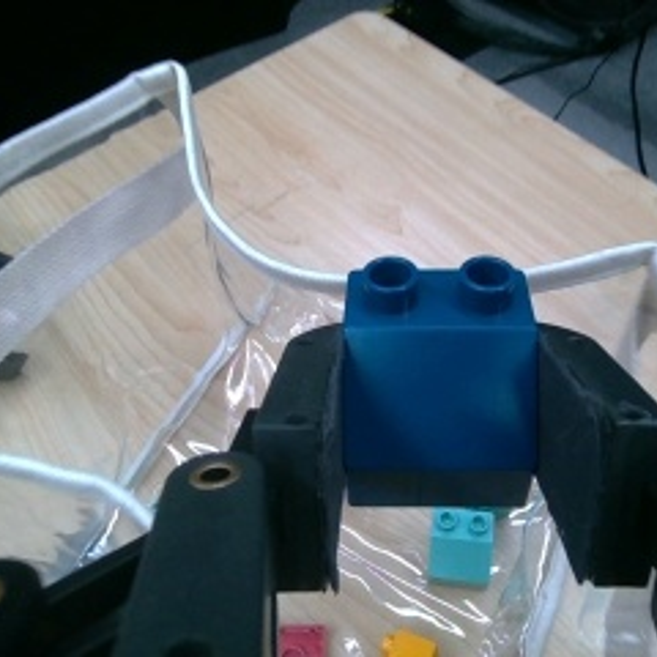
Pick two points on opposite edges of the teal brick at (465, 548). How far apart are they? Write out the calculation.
Real size: about 3.2 cm
Endpoints: (431, 548), (494, 548)
Size in pixels = 494 - 431 = 63 px
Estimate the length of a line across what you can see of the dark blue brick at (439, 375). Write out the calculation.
Real size: about 4.6 cm
Endpoints: (439, 269), (439, 505)
Size in pixels = 505 - 269 = 236 px
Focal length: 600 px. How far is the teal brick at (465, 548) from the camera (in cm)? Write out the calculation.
Depth = focal length * real size / size in pixels = 600 * 3.2 / 63 = 30.5 cm
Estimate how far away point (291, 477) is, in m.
0.073
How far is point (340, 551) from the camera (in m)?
0.324
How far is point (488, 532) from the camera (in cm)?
29.9
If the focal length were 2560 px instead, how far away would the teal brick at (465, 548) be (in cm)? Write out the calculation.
Depth = focal length * real size / size in pixels = 2560 * 3.2 / 63 = 130.0 cm
